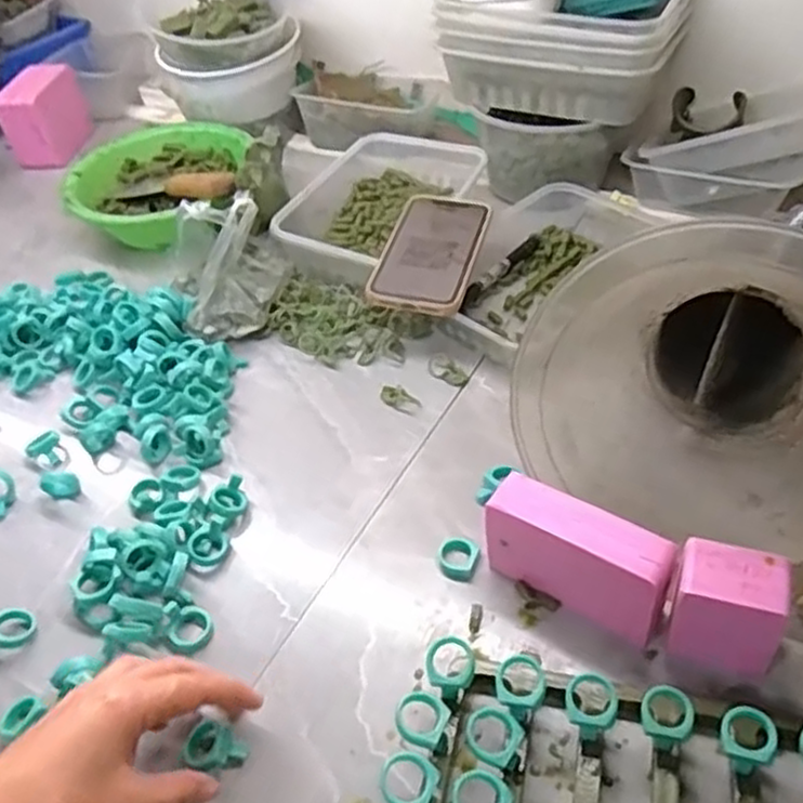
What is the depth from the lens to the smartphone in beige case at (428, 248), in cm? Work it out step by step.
Opposite edges: (448, 197), (409, 311)
Physical size across the line of sight ≈ 10.4 cm
Apparent size = √((448 − 409)² + (311 − 197)²) = 120 px
Focal length ≈ 780 px
Distance = focal length × physical size ÷ apparent size = 780 × 10.4 ÷ 120 = 67.6 cm
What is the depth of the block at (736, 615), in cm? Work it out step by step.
Opposite edges: (741, 547), (714, 670)
Physical size across the line of sight ≈ 6.9 cm
Apparent size = √((741 − 714)² + (670 − 547)²) = 126 px
Distance = focal length × physical size ÷ apparent size = 780 × 6.9 ÷ 126 = 42.7 cm
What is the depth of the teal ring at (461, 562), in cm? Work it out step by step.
Opposite edges: (459, 537), (459, 582)
Physical size across the line of sight ≈ 2.9 cm
Apparent size = 582 − 537 = 45 px
Distance = focal length × physical size ÷ apparent size = 780 × 2.9 ÷ 45 = 50.3 cm
